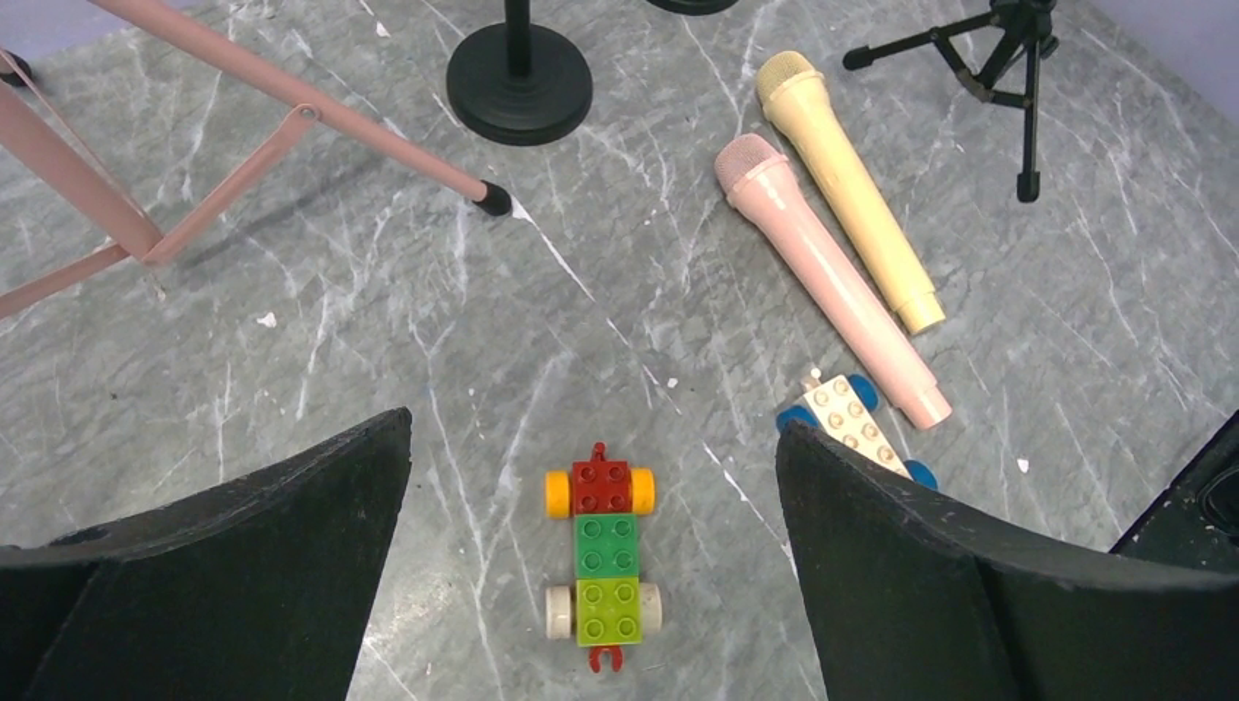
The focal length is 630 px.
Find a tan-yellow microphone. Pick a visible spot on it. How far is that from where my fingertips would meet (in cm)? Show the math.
Where the fingertips would meet: at (592, 428), depth ≈ 14.9 cm
Tan-yellow microphone: at (794, 95), depth ≈ 46.4 cm
Ahead = object depth - fingertip depth = 46.4 - 14.9 = 31.5 cm
Right of the fingertips ≈ 13.6 cm
Down from the fingertips ≈ -20.9 cm
Distance = sqrt(ahead^2 + right^2 + down^2) = sqrt(31.5^2 + 13.6^2 + (-20.9)^2) = 40.2 cm
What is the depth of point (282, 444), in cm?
37.0
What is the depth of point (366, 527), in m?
0.124
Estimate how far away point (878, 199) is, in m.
0.449
